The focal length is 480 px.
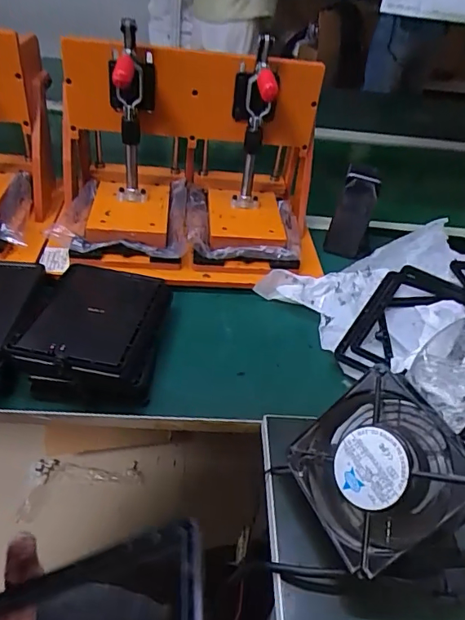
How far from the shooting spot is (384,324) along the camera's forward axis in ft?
1.915

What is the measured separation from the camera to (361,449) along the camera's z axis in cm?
37.5

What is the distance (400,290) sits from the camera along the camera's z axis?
0.615 m

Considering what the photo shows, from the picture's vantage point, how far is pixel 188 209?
2.361 ft

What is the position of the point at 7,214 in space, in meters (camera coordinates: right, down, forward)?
(-0.305, -0.130, 0.652)

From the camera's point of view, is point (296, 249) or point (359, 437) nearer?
point (359, 437)

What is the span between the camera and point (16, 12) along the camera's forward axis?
1180mm

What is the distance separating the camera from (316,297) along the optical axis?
63.2 cm

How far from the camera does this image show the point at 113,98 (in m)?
0.602

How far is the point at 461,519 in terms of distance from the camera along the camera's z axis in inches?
13.65

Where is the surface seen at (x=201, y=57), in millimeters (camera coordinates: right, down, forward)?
(-38, -314, 597)

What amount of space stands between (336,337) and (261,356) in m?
0.095

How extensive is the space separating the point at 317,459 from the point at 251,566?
0.852 ft

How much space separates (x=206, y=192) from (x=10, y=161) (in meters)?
0.297

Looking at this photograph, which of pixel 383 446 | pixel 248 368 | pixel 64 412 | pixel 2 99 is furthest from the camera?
pixel 2 99

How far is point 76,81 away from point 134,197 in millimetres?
159

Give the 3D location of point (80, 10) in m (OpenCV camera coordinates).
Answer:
(-0.336, -0.662, 1.059)

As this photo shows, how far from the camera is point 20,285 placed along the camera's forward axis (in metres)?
0.569

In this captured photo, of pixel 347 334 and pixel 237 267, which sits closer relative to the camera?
pixel 347 334

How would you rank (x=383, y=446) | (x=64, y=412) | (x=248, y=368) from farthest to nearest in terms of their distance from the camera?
(x=248, y=368) > (x=64, y=412) > (x=383, y=446)

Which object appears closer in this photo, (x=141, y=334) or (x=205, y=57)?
(x=141, y=334)

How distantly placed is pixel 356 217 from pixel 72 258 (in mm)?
424

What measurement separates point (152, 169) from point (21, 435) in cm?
82.1
